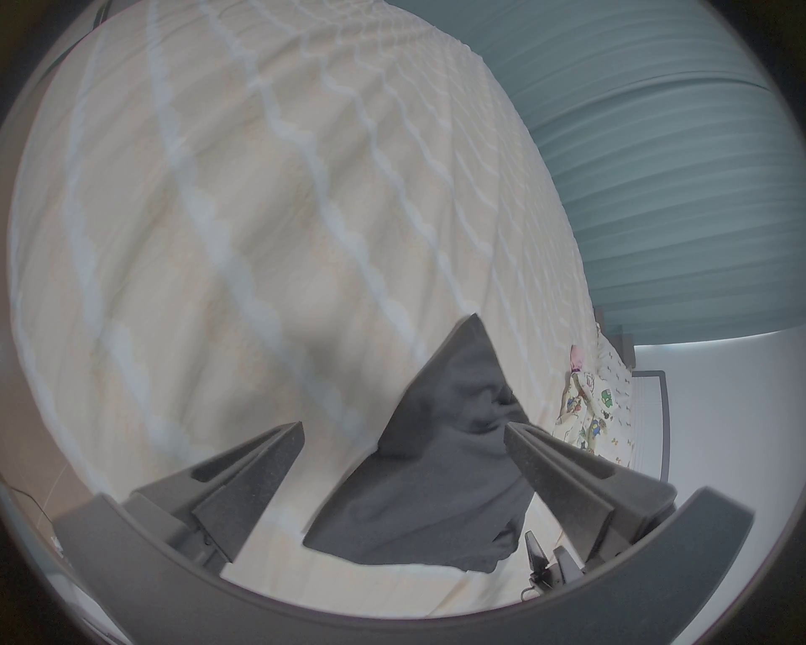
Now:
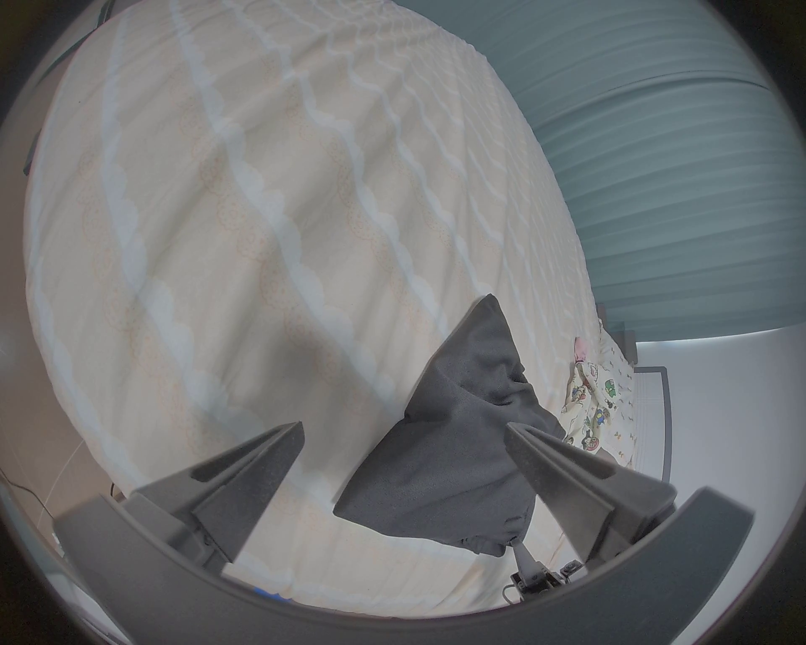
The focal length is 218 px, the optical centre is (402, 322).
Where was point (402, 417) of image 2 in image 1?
[374, 450]
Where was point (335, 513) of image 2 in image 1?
[305, 544]
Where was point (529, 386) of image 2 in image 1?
[517, 407]
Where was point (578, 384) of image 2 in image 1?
[574, 395]
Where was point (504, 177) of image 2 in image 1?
[496, 182]
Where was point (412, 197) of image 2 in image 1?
[387, 211]
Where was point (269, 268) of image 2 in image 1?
[221, 305]
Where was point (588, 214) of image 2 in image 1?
[586, 217]
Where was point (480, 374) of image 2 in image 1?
[461, 402]
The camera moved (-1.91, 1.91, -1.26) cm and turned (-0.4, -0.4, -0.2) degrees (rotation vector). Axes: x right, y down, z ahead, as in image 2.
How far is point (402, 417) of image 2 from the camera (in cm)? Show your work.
Same point in image 1: (374, 450)
Lens distortion: too large to triangulate
Depth ≈ 15.0 cm
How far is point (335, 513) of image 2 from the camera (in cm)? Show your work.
Same point in image 1: (305, 544)
Lens distortion: too large to triangulate
Depth ≈ 10.1 cm
